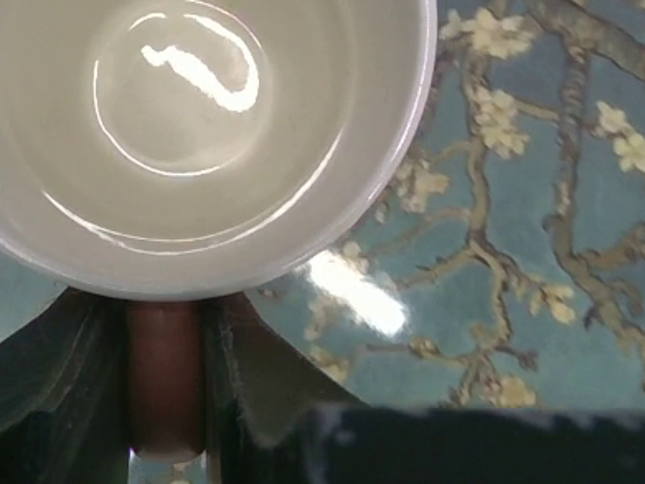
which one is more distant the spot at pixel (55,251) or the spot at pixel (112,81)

the spot at pixel (112,81)

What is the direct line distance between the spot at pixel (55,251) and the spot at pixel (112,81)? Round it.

around 4 cm

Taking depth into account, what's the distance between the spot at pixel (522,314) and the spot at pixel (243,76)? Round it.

around 18 cm

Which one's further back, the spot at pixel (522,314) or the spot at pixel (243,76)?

the spot at pixel (522,314)

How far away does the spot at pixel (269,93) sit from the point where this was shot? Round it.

around 13 cm

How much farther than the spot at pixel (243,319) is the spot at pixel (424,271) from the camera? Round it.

around 16 cm

